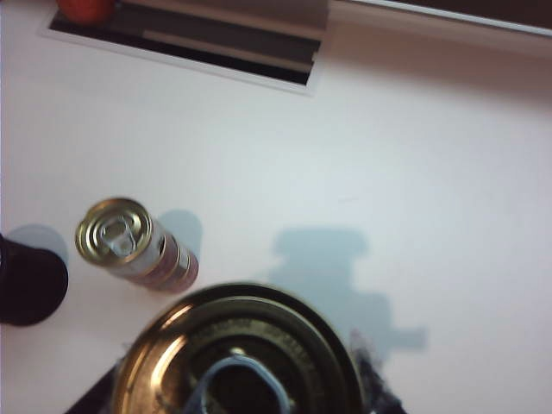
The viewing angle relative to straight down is 20°.
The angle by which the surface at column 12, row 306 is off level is 84°.
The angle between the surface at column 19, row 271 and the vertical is 3°.
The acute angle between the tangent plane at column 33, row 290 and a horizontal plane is 85°.
